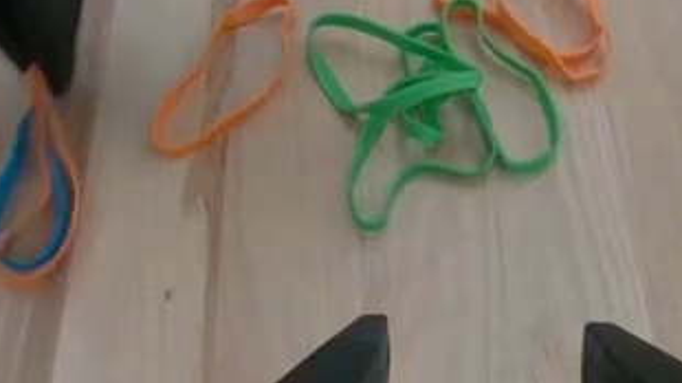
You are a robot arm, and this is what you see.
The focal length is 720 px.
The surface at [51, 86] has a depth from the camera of 258 mm.
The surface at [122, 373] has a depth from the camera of 222 mm.
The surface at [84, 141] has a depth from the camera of 262 mm.
